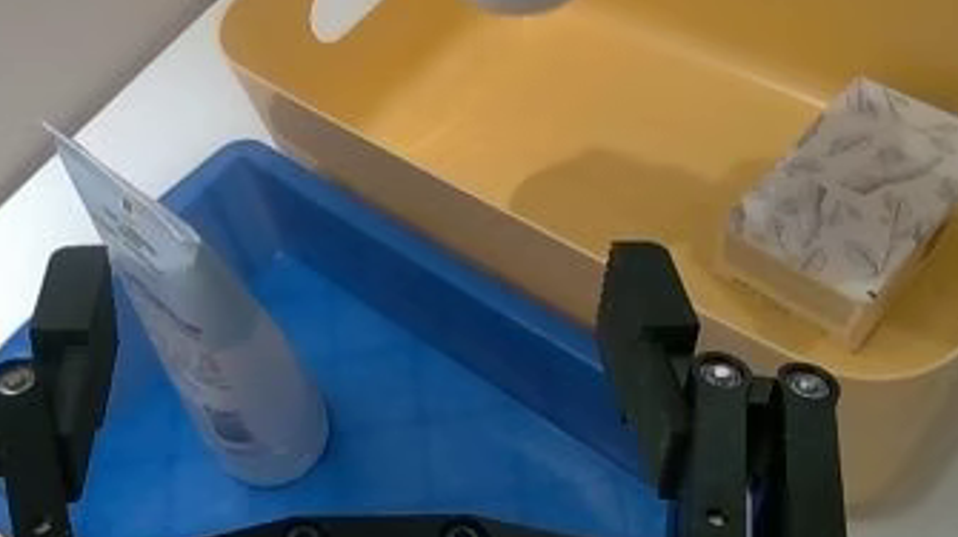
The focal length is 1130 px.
Q1. Work out how long the small cube pack at (862, 204) is. Report lengths in inches. Number only.
A1. 3.9

Q2. Grasp planning: width of the small cube pack at (862, 204)? Report lengths in inches. Number only.
A2. 2.4

